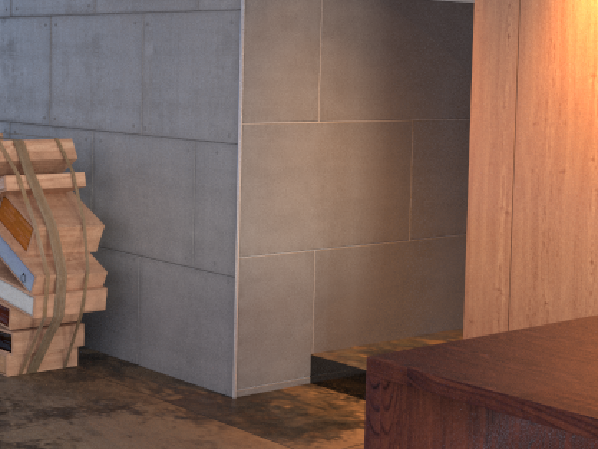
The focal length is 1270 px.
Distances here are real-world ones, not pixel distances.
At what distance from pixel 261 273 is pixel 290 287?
23 cm

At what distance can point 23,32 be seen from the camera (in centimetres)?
809

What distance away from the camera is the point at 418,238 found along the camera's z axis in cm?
758

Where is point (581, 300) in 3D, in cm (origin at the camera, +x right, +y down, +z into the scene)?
(122, 33, 569)

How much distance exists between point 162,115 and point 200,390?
5.00 feet

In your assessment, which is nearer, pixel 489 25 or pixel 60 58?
pixel 489 25

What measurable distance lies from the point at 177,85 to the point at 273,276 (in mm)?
1169

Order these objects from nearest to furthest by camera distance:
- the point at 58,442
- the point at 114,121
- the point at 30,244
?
the point at 58,442
the point at 30,244
the point at 114,121

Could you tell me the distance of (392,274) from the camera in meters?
7.46

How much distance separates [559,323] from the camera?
4081 mm

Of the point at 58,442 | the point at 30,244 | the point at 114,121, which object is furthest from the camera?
the point at 114,121

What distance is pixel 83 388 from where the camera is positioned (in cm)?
680

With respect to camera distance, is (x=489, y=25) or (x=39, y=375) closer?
(x=489, y=25)

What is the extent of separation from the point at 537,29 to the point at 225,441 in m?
2.36

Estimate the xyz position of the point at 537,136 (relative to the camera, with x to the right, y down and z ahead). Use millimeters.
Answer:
(1063, -397, 5796)

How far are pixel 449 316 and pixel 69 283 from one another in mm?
2359

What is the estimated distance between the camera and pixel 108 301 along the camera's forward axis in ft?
24.8

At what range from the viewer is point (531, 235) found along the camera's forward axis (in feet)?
19.2

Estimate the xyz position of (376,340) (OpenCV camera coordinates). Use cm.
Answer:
(44, 66, 743)

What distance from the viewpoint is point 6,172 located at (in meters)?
7.07

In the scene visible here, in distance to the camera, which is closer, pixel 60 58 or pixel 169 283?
pixel 169 283

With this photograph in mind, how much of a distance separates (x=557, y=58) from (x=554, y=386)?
2.71 meters

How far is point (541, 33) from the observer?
18.8 feet
